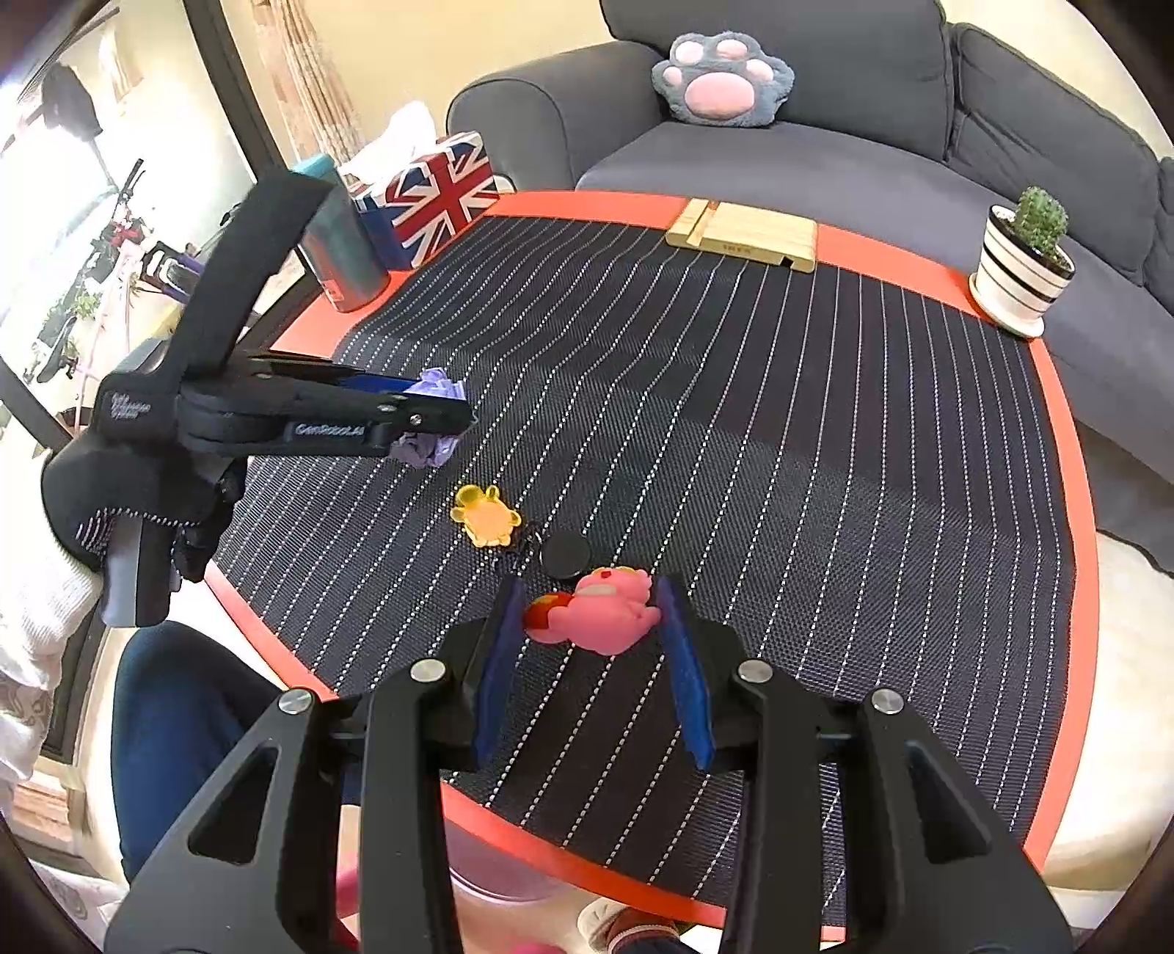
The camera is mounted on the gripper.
1. Going from the top of the image toward the bottom, which do you get to later: the pink pig keychain toy at (599, 610) or the paper wad at (428, 450)?
the pink pig keychain toy
2. Which of the teal can at (342, 243) or the pink pig keychain toy at (599, 610) leaves more empty space between itself and the top of the image?
the pink pig keychain toy
3. If the teal can at (342, 243) were spun around to face directly away from the fob at (567, 552), which side of the picture would it be facing, right or left?
left
4. Sliding the teal can at (342, 243) straight sideways out of the frame, which way is the longer trip, left or right?
right
